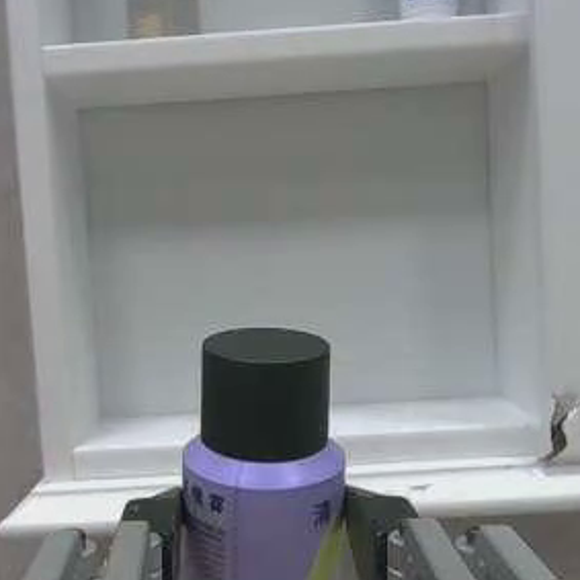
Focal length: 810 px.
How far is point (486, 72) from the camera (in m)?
0.49
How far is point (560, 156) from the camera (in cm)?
41.4
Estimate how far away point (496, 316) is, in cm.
52.9
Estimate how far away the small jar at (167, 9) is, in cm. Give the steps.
Actual size ≈ 4.4 cm
Edges: (126, 9), (199, 9)
Size in pixels = 199 - 126 = 73 px
Depth = focal length * actual size / size in pixels = 810 * 4.4 / 73 = 48.8 cm
